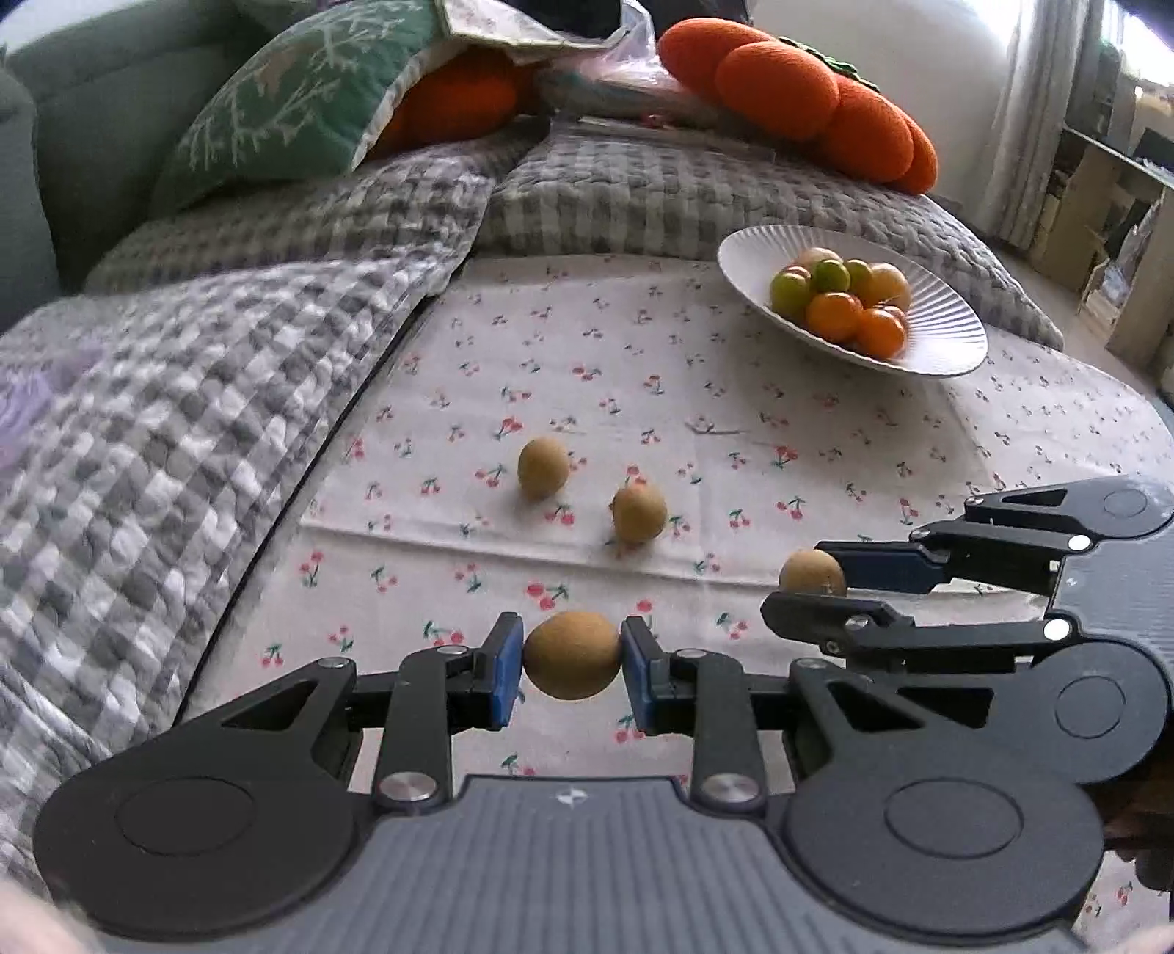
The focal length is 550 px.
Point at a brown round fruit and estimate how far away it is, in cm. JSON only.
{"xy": [573, 655], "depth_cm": 13.8}
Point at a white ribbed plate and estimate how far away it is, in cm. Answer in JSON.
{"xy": [947, 346], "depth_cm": 31.2}
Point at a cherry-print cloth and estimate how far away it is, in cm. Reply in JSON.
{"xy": [661, 382], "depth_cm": 32.2}
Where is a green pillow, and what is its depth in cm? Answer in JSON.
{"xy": [294, 103], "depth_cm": 36.1}
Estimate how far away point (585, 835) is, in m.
0.053
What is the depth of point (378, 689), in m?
0.092
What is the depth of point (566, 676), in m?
0.138
